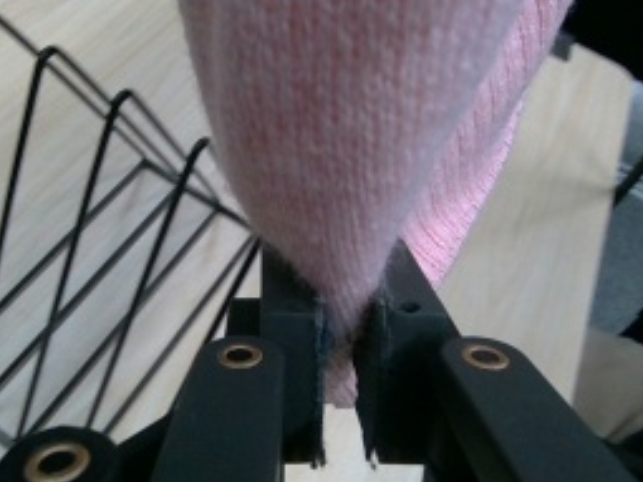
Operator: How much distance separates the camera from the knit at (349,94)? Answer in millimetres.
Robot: 65 millimetres.
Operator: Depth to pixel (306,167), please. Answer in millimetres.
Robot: 73 millimetres.
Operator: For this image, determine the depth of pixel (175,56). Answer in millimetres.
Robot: 442 millimetres.
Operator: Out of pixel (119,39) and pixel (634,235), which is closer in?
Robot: Pixel (119,39).
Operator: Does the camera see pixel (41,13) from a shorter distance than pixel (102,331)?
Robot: No.
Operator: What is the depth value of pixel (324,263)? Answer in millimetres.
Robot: 85 millimetres.
